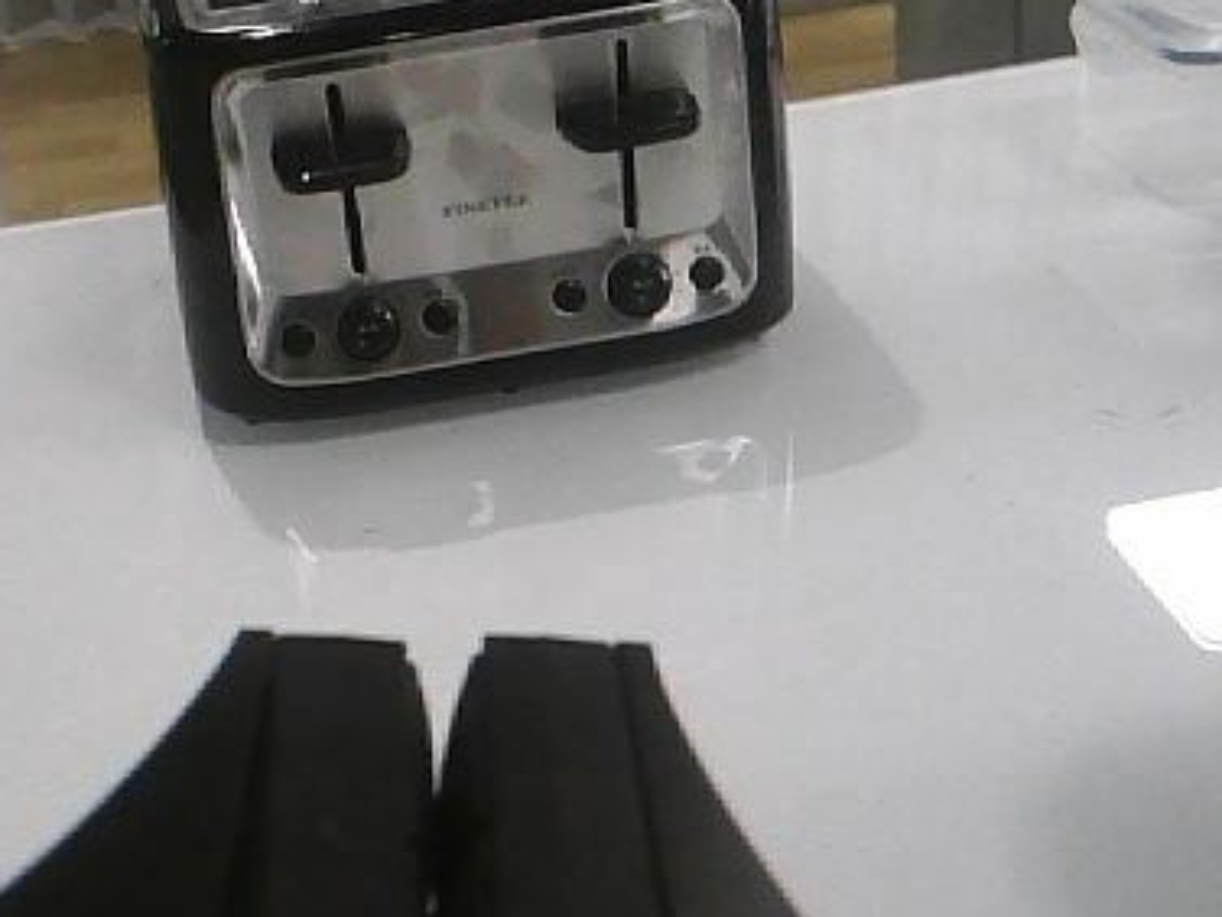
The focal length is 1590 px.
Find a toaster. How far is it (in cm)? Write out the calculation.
Location: (466, 112)
Opposite edges: (165, 176), (780, 90)
Apparent span = √((780 − 165)² + (176 − 90)²) = 621 px
Real span ≈ 24.8 cm
Distance = focal length × real span / apparent span = 1590 × 24.8 / 621 = 63.5 cm
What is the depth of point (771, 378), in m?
0.683
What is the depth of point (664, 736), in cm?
10.3
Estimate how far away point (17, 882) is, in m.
0.082
